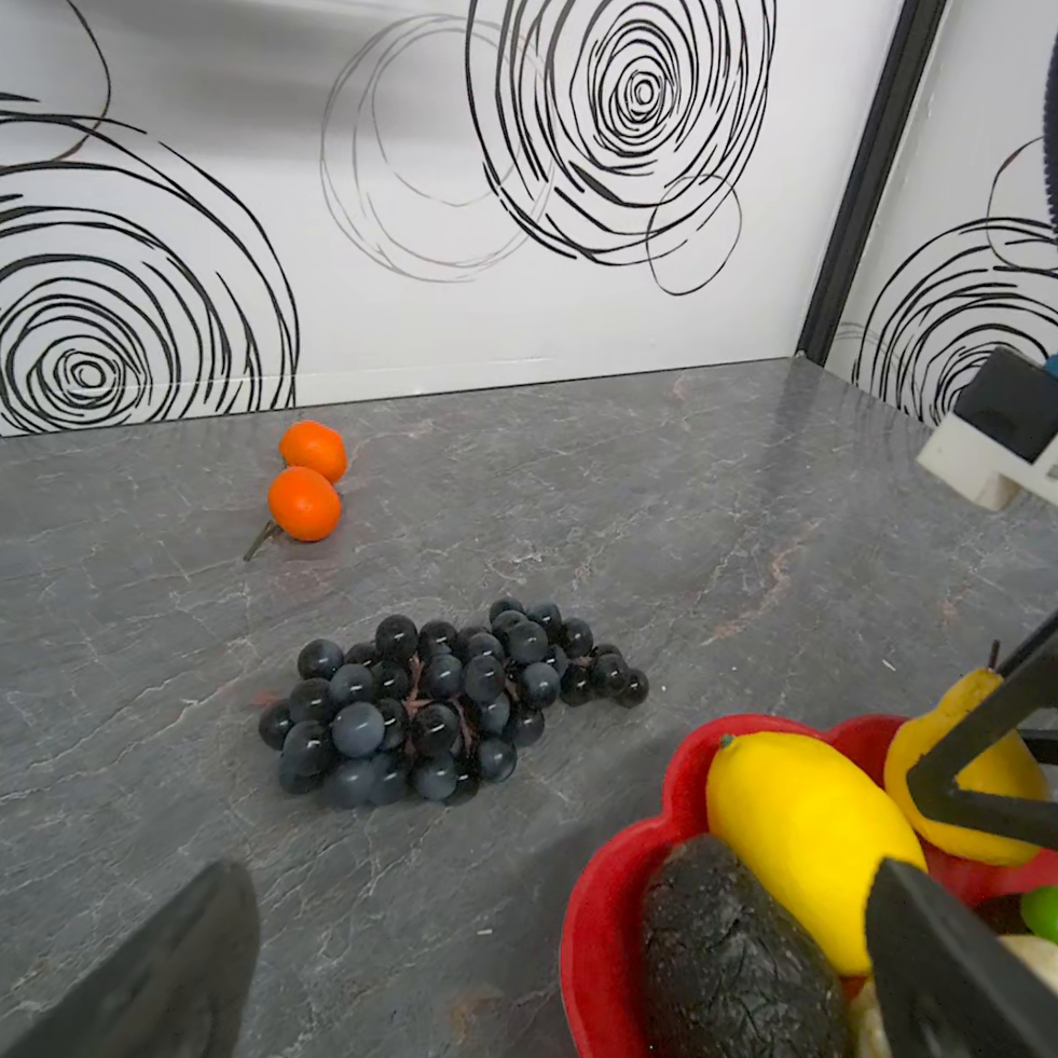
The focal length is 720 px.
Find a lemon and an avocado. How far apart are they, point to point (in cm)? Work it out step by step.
Lemon: at (811, 825), depth ≈ 24.1 cm
Avocado: at (739, 983), depth ≈ 20.5 cm
Gap across the image ≈ 4.2 cm
Depth gap = 24.1 - 20.5 = 3.6 cm
Straight-line distance = sqrt(gap across the image^2 + depth gap^2) = sqrt(4.2^2 + 3.6^2) = 5.5 cm
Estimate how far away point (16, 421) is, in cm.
52.3
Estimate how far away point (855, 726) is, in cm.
31.1
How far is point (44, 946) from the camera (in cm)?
24.2
